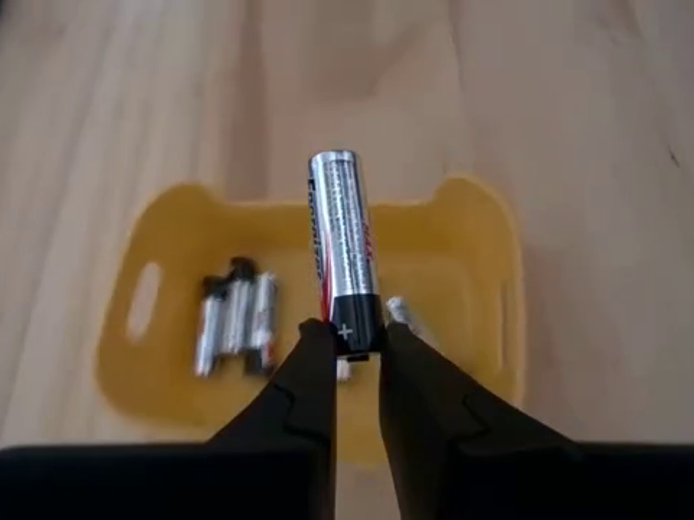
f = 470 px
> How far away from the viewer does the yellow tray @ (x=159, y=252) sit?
0.198 meters
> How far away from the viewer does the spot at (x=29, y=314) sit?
0.259 meters
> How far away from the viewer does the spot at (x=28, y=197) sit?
0.298 meters
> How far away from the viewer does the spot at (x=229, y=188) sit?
0.267 meters
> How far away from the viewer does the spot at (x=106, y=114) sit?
0.315 meters
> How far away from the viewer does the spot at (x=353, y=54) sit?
0.290 meters
